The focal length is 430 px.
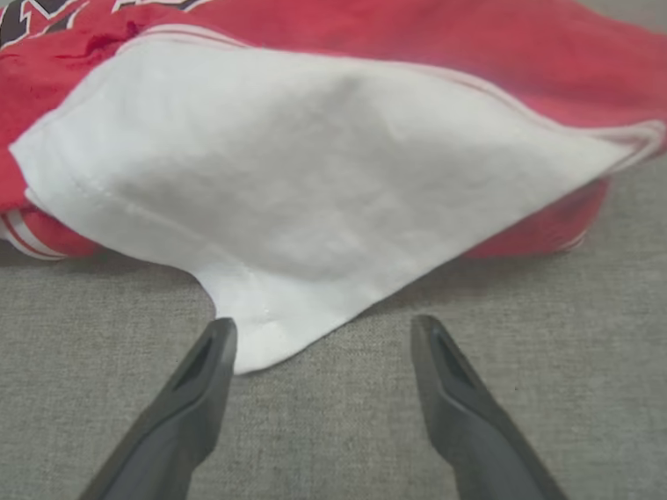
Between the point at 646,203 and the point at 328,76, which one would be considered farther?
the point at 646,203

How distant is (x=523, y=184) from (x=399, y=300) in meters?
0.051

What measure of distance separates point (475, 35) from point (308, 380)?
11.0cm

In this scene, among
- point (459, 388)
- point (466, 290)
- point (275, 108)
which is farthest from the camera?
point (466, 290)

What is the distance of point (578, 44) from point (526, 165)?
5.2cm

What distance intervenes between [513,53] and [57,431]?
17.5 centimetres

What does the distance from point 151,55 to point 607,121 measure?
0.382ft

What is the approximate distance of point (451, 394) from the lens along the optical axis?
80 mm

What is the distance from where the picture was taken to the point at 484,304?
12.3 centimetres

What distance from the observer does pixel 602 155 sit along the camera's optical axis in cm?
8.7

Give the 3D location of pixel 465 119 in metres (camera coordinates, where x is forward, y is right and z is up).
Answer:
(0.094, 0.027, 0.027)

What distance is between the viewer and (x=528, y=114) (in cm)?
9.5

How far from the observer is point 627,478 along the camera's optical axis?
0.310 feet

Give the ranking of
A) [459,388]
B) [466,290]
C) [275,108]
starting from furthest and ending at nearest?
[466,290], [275,108], [459,388]

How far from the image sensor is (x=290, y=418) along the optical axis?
0.116 metres

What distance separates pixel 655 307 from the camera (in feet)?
0.374

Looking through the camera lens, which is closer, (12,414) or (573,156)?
(573,156)

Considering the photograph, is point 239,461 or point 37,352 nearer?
point 239,461

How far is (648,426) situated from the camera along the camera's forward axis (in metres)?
0.099

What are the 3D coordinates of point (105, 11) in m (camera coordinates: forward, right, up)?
(0.182, -0.094, 0.097)

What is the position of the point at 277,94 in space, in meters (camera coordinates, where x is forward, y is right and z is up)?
(0.100, -0.013, 0.035)

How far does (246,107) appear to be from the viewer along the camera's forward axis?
10.1 cm

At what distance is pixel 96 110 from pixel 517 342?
128 mm
